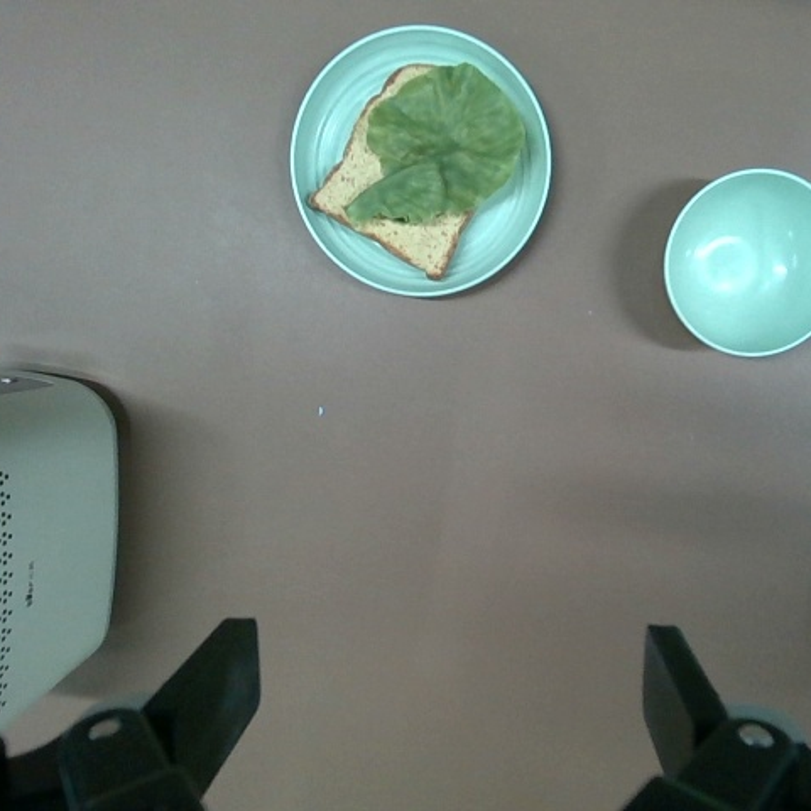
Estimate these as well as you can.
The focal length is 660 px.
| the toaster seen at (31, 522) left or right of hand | Left |
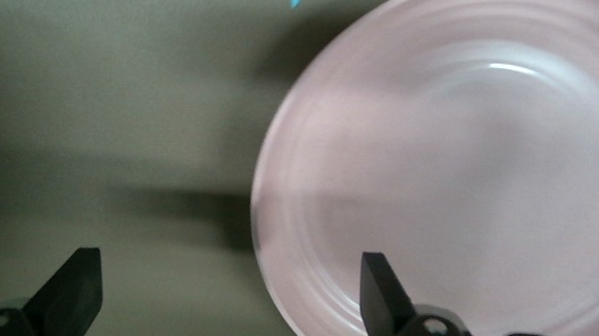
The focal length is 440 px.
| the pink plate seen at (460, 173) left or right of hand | Right |
